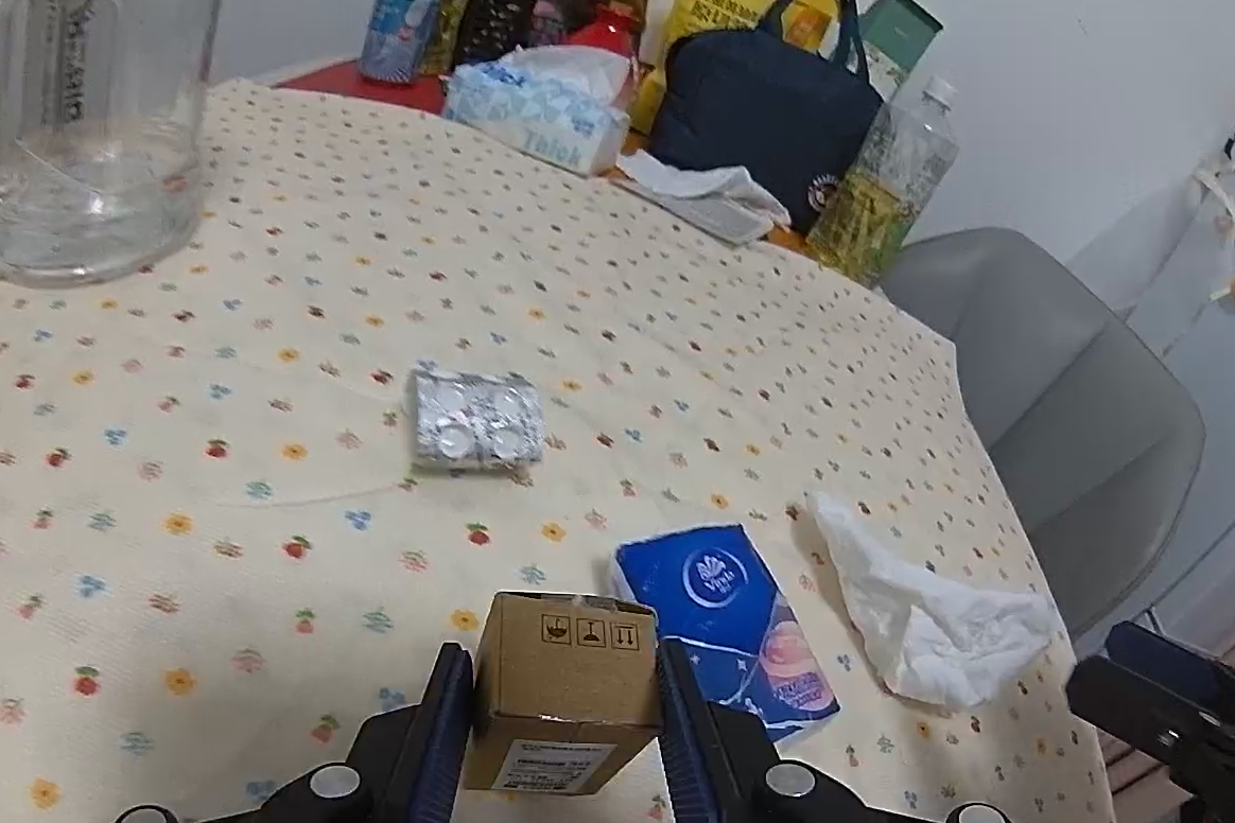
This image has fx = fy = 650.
Does the blue tissue pack seen at (729, 624) sit sideways between the crumpled white tissue and the image's left edge?
A: no
B: yes
B: yes
To tow the crumpled white tissue over to the blue tissue pack seen at (729, 624), which way should the robot drag it, left or right?
A: left
B: right
A: left
